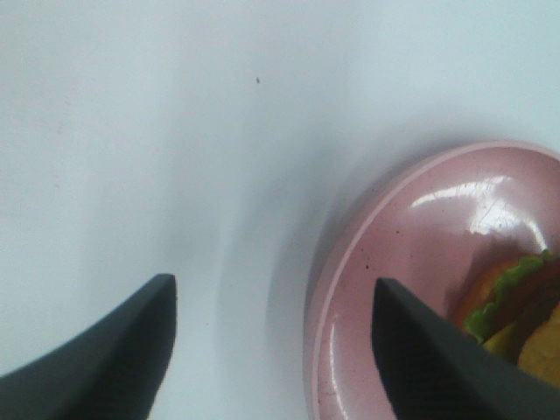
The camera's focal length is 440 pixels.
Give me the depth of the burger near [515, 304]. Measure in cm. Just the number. 21.1
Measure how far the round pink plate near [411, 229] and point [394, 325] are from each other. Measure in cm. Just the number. 11.3
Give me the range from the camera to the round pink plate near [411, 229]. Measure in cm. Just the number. 21.4
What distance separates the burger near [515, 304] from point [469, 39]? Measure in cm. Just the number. 13.5
